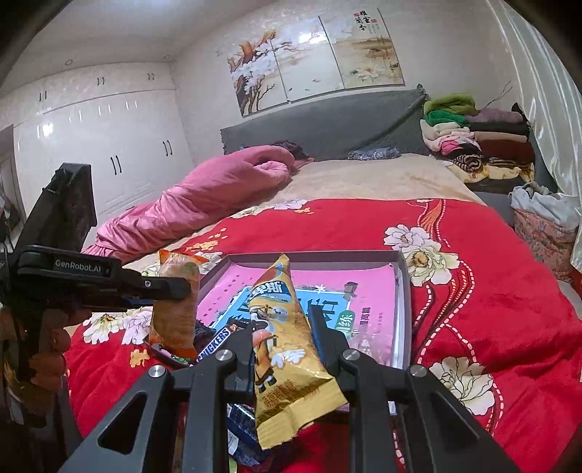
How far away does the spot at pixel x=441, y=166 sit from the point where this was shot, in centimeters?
89.6 centimeters
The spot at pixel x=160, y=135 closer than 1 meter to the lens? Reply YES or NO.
NO
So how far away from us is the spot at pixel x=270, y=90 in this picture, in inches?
76.8 inches
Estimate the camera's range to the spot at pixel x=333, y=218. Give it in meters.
0.527 meters
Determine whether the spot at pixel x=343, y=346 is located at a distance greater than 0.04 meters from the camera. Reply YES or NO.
YES
